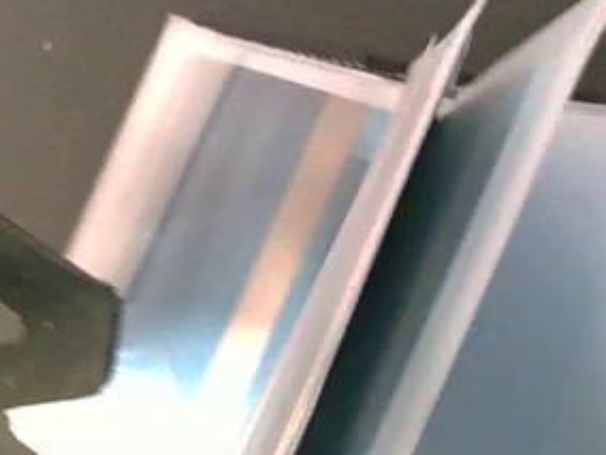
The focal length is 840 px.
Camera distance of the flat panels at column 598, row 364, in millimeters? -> Somewhere near 127 mm.
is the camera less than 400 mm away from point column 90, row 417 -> yes
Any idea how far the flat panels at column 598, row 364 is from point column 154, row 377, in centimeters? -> About 8.7 cm.
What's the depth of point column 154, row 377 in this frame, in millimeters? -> I'd say 170 mm.
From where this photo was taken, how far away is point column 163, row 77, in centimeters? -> Depth: 19.9 cm.
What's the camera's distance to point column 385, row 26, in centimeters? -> Approximately 16.7 cm.
